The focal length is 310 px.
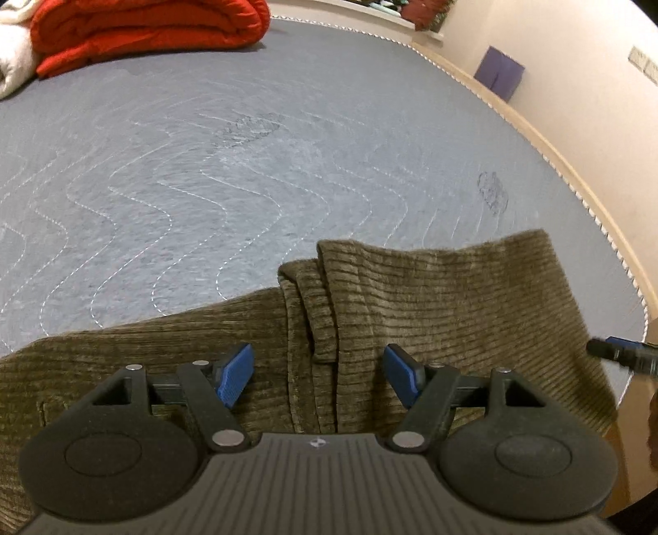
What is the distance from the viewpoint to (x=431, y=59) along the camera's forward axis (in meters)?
1.04

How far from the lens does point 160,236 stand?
0.24m

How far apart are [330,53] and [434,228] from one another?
26.13 inches

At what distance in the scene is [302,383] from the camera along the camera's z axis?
0.546 feet

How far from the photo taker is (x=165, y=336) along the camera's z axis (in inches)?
6.44

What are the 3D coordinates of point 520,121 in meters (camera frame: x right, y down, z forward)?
(0.681, -0.552, 0.803)

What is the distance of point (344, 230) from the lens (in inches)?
12.31

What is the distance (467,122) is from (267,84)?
20.55 inches

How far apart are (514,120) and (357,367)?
1.11m

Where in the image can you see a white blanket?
[12,61]

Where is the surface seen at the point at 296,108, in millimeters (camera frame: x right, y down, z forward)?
(-45, -276, 438)

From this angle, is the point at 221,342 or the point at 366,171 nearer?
the point at 221,342

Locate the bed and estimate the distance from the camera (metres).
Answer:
(246,164), 0.329 metres

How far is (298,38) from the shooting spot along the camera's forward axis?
28.24 inches

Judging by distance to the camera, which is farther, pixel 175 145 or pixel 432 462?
pixel 175 145

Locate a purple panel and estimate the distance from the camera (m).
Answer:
[499,74], 0.955 m

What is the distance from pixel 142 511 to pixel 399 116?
2.118 feet

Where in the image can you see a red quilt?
(144, 32)

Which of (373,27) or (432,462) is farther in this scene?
(373,27)

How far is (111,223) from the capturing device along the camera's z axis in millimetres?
235

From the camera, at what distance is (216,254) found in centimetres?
25.3
